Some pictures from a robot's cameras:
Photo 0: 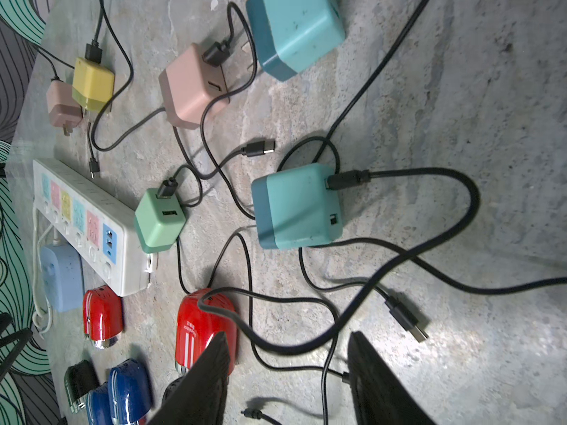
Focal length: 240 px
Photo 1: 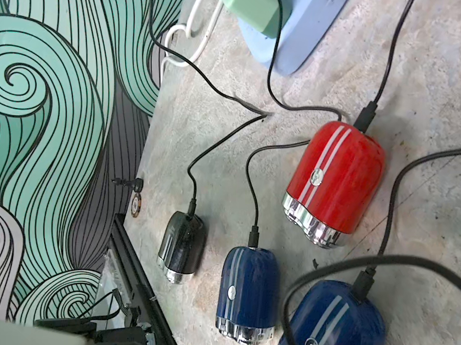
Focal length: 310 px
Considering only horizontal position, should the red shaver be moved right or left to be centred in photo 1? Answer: left
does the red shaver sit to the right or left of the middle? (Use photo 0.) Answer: left
